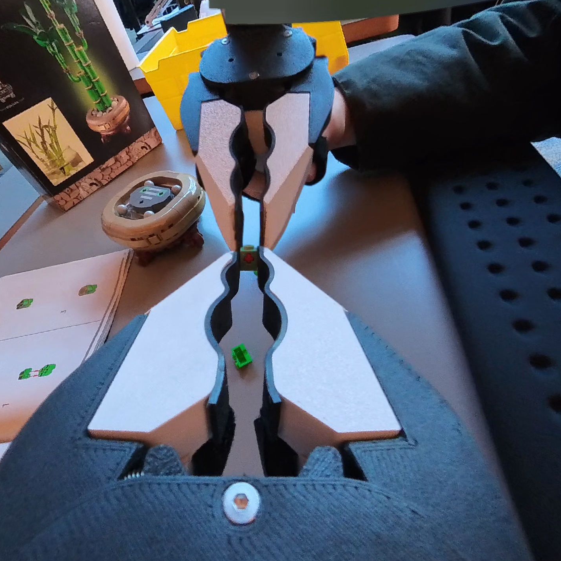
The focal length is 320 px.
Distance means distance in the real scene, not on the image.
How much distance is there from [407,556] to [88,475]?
53 millimetres

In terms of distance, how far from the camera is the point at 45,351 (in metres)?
0.251

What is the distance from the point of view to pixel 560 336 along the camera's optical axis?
18.4cm

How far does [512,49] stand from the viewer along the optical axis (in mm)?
268

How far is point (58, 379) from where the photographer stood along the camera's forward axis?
22.4 centimetres

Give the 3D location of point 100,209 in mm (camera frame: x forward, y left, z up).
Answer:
(402, 245, 95)

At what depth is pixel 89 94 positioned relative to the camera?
1.285 feet

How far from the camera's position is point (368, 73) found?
0.281 meters

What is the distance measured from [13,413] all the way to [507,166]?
0.428 metres

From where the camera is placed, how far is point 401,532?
0.160 ft

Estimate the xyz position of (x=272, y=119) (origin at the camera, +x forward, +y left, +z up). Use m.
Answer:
(0.182, 0.007, 0.092)

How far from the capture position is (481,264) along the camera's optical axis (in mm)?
221

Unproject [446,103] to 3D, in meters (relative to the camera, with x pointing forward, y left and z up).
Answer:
(0.274, -0.132, 0.144)

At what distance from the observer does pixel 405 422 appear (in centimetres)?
6.8
